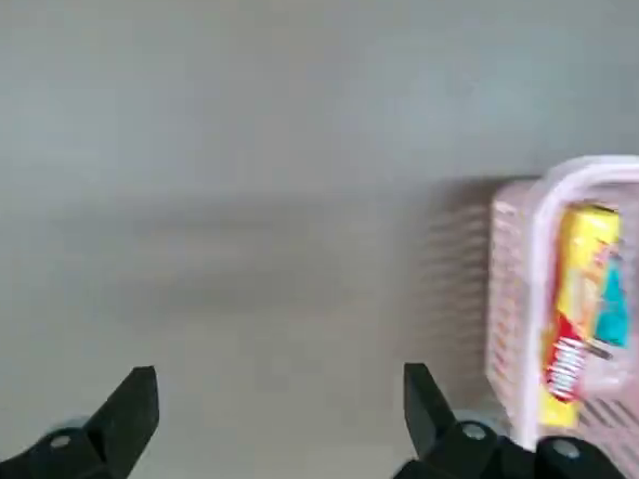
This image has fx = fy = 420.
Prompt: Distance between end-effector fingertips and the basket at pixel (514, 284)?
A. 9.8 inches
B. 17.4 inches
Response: A

